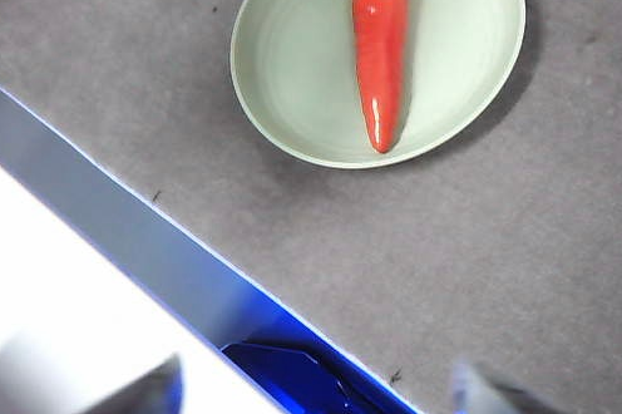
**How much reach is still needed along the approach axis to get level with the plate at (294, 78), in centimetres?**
Still 31.6 centimetres.

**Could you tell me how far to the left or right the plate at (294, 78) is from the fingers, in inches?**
Probably 0.8 inches left.

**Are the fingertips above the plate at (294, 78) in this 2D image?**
No.

